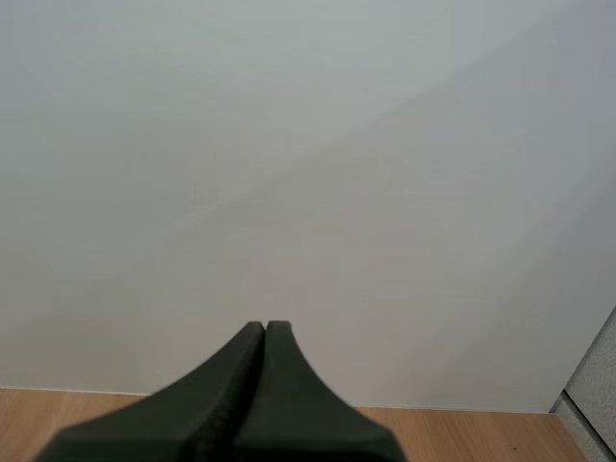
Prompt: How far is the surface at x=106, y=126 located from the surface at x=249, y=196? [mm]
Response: 136

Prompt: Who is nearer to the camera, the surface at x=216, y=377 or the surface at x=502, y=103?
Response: surface at x=216, y=377

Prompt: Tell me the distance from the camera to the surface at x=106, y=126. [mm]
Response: 317

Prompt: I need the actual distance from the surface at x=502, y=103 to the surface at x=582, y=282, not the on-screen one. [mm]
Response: 244

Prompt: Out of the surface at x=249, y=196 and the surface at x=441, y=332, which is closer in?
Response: surface at x=249, y=196

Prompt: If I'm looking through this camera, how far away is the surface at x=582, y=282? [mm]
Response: 423

